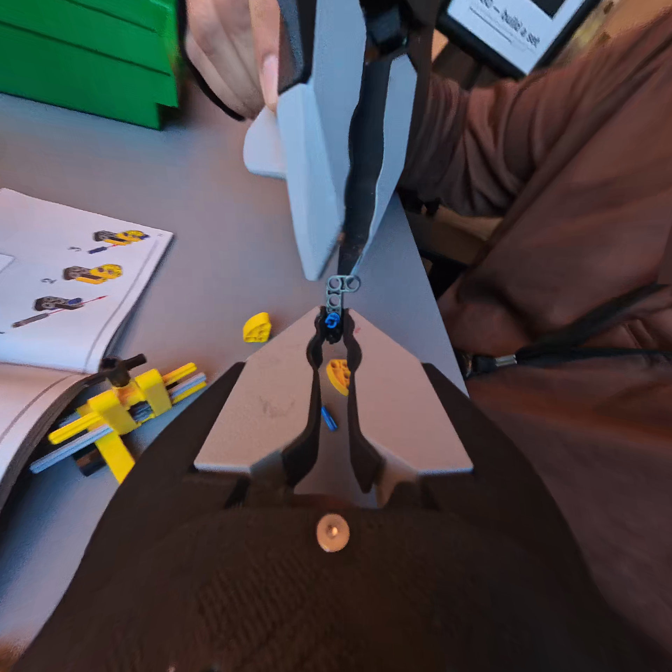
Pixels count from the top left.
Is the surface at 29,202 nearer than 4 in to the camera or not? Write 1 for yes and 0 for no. 0
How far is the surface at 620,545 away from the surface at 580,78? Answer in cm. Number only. 35.8
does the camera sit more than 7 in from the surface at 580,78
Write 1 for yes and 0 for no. 1
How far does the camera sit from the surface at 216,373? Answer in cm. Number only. 16.9
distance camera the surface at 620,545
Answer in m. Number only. 0.153
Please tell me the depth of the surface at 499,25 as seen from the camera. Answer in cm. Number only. 50.9
